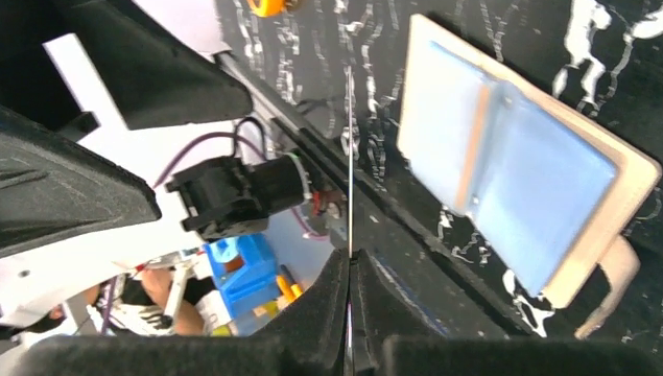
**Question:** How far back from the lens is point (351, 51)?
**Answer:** Depth: 36.0 centimetres.

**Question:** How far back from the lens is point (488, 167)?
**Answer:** Depth: 24.8 centimetres.

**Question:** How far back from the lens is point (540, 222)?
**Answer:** Depth: 22.5 centimetres.

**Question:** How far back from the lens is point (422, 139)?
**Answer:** Depth: 29.9 centimetres.

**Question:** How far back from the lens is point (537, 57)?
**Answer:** Depth: 20.7 centimetres.

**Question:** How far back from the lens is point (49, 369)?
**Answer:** Depth: 3.3 centimetres.

